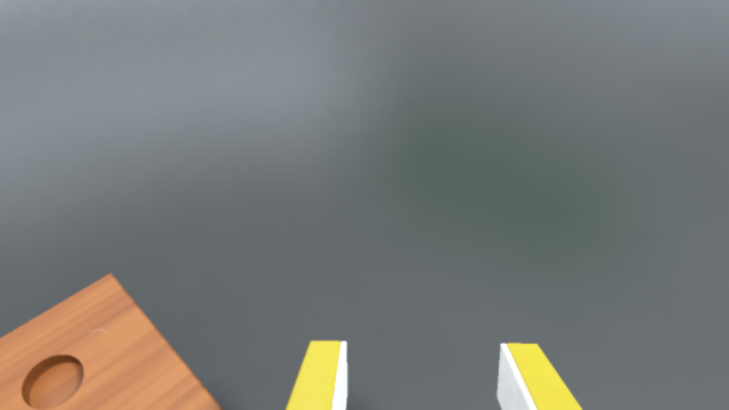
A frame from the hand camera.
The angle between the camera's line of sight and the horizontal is 48°.
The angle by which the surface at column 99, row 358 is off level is 0°.
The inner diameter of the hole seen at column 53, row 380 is 1.4 centimeters.
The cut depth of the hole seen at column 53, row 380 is 0.5 centimeters.
